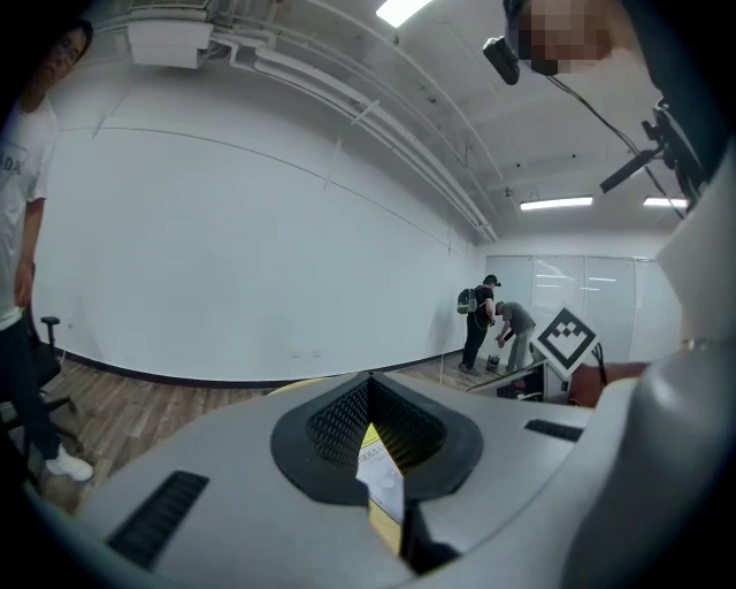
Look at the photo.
The spot at 251,217 appears at a camera distance of 1.24 m.
Between the spot at 293,262 and the spot at 383,451, the lens is nearest to the spot at 383,451.
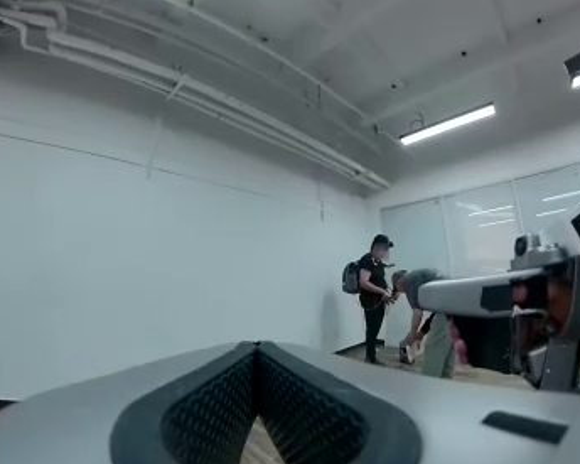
The spot at 371,127 appears at a camera distance of 4.15 m.
Between the spot at 120,66 and the spot at 199,309, the lens is nearest to the spot at 120,66.
